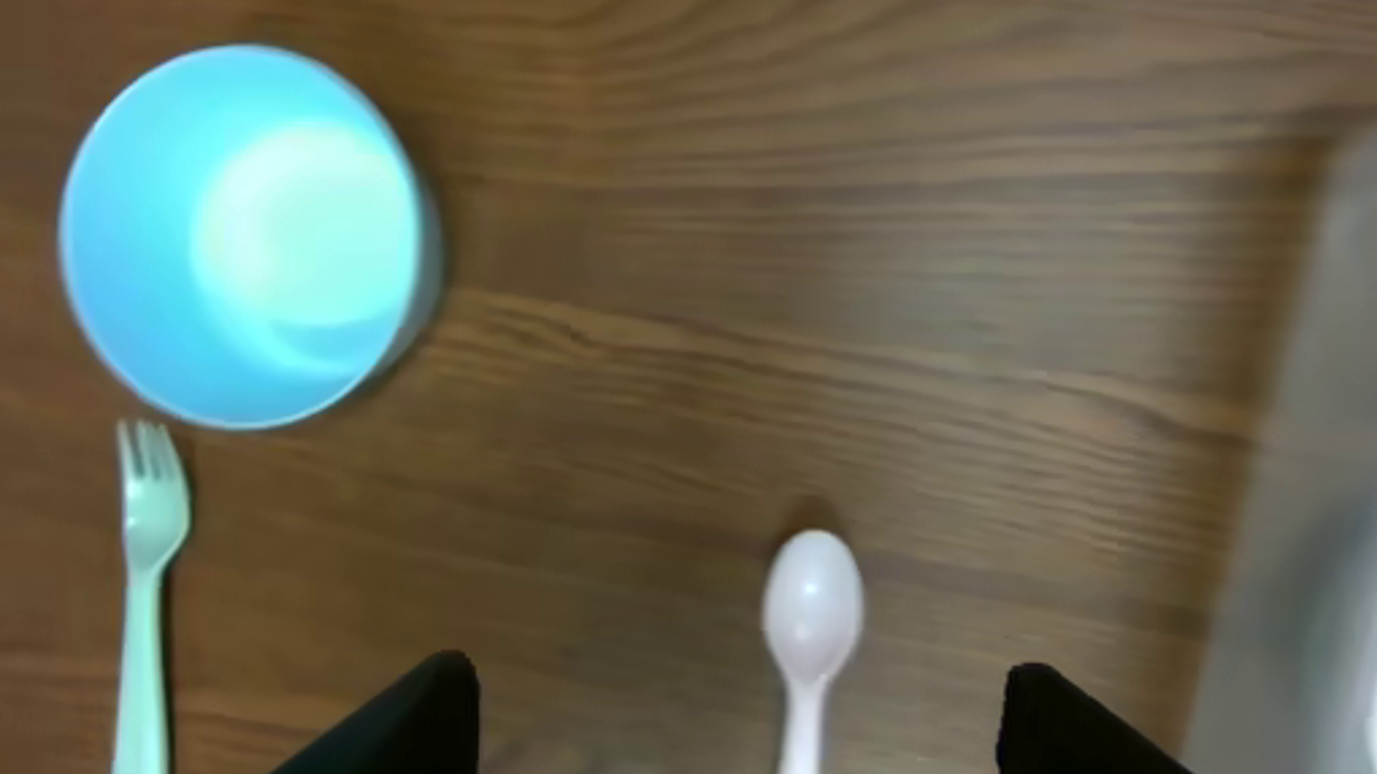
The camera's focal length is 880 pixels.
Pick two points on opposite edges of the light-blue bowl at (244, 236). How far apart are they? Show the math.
True span ≈ 11.9 cm
Edges: (158, 69), (326, 405)
Span in the image = sqrt((326 - 158)^2 + (405 - 69)^2) = 376 px
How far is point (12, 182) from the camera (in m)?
0.329
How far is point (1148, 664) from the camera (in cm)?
30.2
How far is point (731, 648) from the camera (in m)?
0.314
